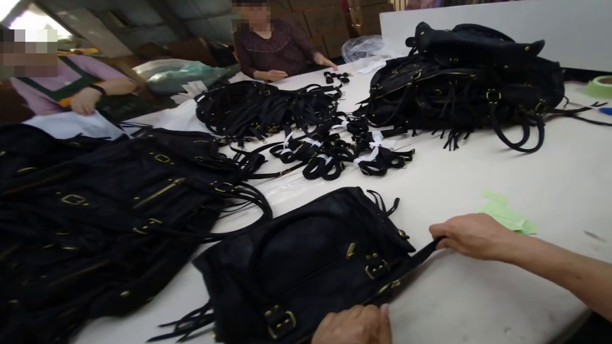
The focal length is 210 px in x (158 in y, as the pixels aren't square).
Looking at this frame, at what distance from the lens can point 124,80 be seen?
4.290 ft

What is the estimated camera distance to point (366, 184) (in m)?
0.518

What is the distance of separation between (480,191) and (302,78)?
4.569 ft

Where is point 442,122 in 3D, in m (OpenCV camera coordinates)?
(0.387, -0.192, 0.536)

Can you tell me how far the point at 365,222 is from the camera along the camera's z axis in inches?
14.10

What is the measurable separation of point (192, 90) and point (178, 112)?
3.816ft

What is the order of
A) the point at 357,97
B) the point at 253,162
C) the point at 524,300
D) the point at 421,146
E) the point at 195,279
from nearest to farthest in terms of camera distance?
the point at 524,300, the point at 195,279, the point at 421,146, the point at 253,162, the point at 357,97

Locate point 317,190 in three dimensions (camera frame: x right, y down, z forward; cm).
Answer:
(3.4, 6.5, 57.3)

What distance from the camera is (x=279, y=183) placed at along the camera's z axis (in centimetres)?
63.7

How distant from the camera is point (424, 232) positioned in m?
0.347

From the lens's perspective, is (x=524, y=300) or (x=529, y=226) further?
(x=529, y=226)

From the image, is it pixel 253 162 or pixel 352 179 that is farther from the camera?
pixel 253 162

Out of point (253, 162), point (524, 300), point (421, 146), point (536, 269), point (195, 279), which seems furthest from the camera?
point (253, 162)

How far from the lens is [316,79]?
52.33 inches

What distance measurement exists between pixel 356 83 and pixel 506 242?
1.212 meters

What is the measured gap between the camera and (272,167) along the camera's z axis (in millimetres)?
702

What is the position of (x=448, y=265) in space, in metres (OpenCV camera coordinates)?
(0.232, 0.207, 0.309)

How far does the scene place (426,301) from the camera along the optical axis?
28.9cm

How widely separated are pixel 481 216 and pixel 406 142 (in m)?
0.387

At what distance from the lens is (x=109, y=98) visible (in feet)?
4.833

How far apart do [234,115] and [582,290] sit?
1.089 meters

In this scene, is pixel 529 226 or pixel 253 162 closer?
pixel 529 226

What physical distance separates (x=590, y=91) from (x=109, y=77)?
1938 millimetres
